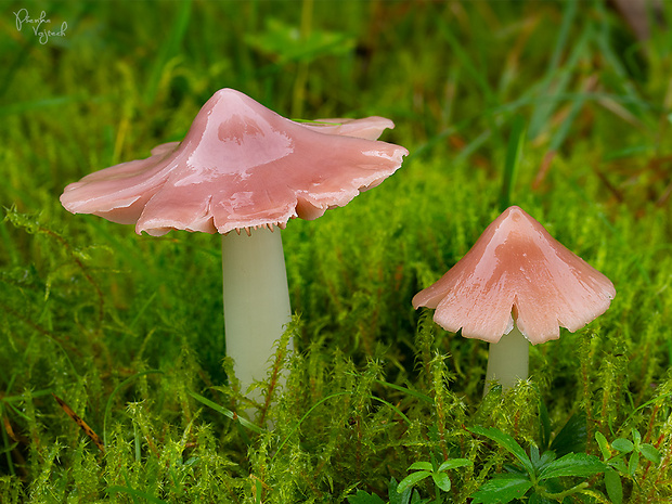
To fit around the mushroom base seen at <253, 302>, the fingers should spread 1.1 cm.
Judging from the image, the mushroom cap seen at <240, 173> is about 5.3 cm long.
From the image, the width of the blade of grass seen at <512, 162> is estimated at 0.3 cm.
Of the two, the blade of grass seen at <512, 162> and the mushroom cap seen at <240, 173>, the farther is the blade of grass.
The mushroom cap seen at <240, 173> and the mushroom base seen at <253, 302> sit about 2.7 cm from each other.
